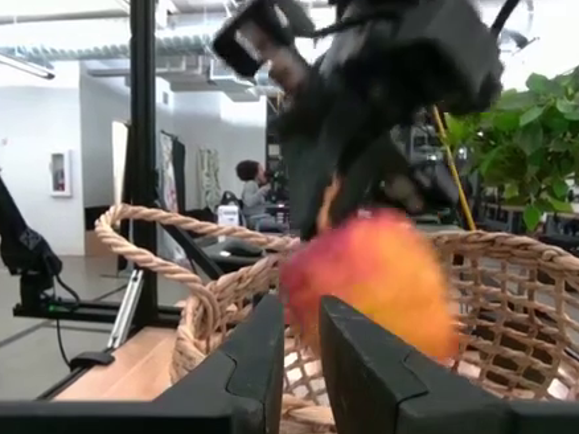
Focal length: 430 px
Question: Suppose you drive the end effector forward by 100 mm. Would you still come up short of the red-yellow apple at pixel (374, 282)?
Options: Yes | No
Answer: No

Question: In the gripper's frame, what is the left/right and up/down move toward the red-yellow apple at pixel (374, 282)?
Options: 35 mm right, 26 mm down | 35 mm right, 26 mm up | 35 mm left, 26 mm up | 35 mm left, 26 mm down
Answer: 35 mm right, 26 mm down

